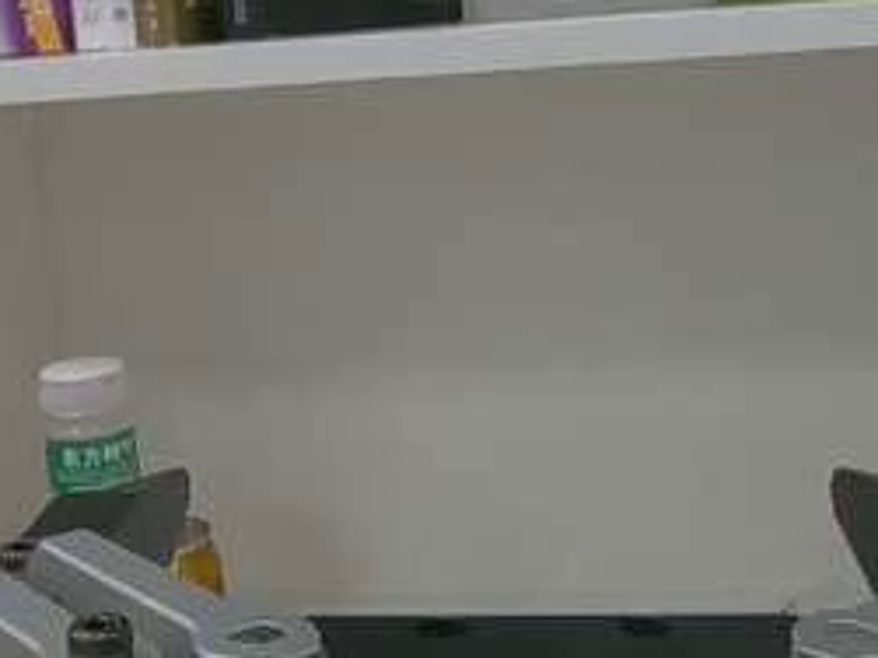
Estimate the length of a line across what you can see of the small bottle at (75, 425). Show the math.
Physical span: about 3.7 cm
Edges: (46, 429), (129, 420)
Span in pixels = sqrt((129 - 46)^2 + (429 - 420)^2) = 83 px
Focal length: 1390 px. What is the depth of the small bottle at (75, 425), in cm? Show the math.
Depth = focal length * physical span / span in pixels = 1390 * 3.7 / 83 = 62.0 cm
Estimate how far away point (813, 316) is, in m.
0.776
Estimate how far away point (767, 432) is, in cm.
78.9
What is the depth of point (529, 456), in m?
0.810
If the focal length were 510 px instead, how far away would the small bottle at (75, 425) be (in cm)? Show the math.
Depth = focal length * physical span / span in pixels = 510 * 3.7 / 83 = 22.7 cm
